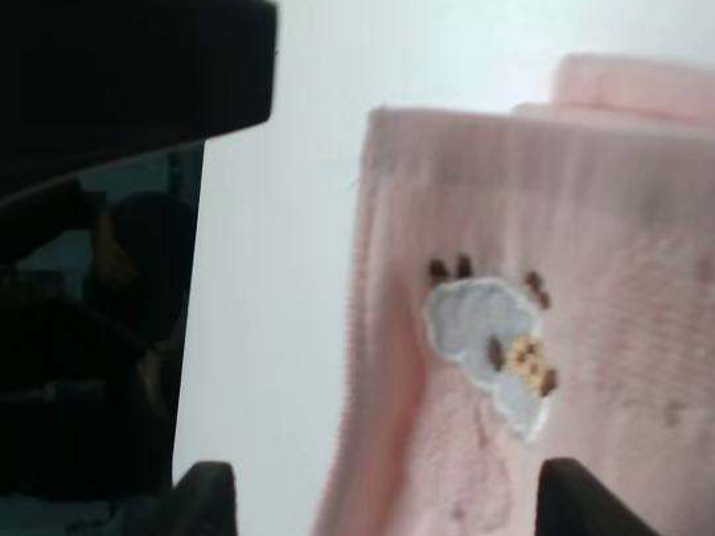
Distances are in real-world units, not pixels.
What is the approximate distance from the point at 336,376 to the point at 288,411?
6.1cm

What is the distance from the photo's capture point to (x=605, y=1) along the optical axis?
170 mm

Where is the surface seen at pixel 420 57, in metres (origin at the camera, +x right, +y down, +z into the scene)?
(0.019, -0.063, 0.241)

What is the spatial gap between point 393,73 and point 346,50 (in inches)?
1.49

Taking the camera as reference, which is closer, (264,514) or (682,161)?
(682,161)

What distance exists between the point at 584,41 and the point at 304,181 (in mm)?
169

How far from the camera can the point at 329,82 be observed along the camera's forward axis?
0.30 m

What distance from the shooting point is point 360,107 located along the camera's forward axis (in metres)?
0.28

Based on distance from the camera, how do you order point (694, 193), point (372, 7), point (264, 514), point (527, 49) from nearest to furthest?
point (694, 193) → point (527, 49) → point (372, 7) → point (264, 514)

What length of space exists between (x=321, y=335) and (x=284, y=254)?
0.05m

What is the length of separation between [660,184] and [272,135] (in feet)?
0.78

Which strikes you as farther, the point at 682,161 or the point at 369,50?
the point at 369,50

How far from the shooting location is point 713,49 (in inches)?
5.77

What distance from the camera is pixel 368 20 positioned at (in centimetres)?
27.1

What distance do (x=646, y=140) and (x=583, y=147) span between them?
1.7 cm

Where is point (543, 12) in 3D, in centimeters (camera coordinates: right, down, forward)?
(4.4, -6.0, 18.9)

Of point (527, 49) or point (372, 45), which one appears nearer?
point (527, 49)

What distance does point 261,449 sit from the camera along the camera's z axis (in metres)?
0.40

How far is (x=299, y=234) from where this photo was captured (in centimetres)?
33.8

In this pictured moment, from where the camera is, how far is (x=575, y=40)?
179mm

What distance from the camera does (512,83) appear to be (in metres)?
0.20

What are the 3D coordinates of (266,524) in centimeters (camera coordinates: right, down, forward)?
(-4.5, 12.7, 39.2)

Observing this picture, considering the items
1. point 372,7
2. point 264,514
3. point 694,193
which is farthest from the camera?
point 264,514
